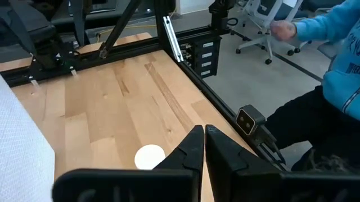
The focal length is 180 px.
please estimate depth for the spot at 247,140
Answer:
Roughly 37.7 cm
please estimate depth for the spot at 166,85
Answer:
Roughly 51.8 cm
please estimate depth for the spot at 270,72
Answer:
Roughly 210.6 cm
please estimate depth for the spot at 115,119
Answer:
Roughly 42.5 cm
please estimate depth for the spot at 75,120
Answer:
Roughly 42.4 cm
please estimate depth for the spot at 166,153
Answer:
Roughly 35.9 cm
